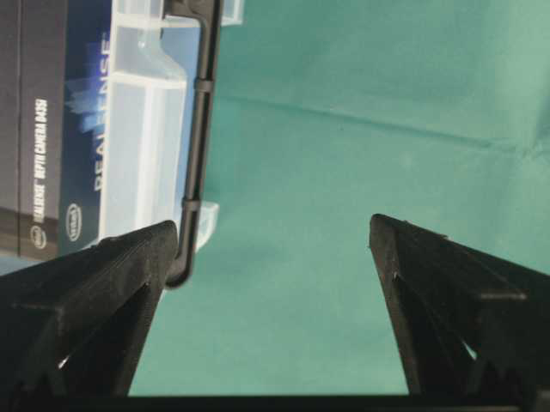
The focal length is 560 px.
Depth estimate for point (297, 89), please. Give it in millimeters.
~358 millimeters.
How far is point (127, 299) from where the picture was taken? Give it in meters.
~0.129 meters.
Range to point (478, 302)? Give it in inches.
~3.6 inches.
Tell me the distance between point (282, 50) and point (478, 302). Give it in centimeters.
~28.8 centimeters.
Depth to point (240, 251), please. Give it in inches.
~15.6 inches.
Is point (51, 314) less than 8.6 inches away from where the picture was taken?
Yes.
